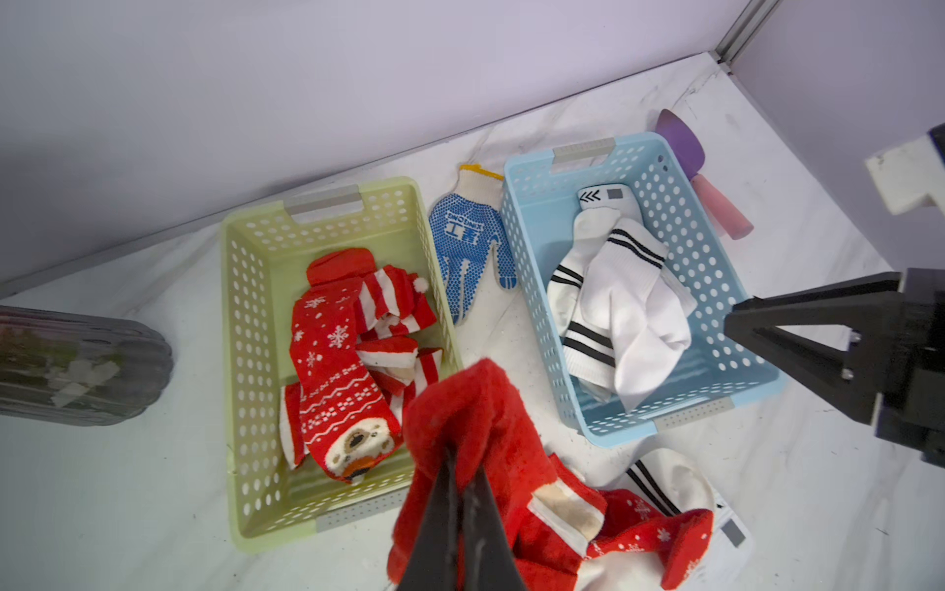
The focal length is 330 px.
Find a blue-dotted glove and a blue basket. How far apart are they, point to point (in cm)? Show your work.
Blue-dotted glove: pixel (467, 226), depth ~ 44.0 cm
Blue basket: pixel (674, 216), depth ~ 40.5 cm
Gap in the image plane ~ 25.2 cm
Depth gap = 44.0 - 40.5 = 3.5 cm
Total distance = sqrt(gap in the image plane**2 + depth gap**2) = sqrt(25.2**2 + 3.5**2) = 25.4 cm
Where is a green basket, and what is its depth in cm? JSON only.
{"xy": [287, 503], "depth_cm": 33.2}
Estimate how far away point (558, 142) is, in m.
0.500
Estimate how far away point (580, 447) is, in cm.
36.8
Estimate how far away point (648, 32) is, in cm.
50.6
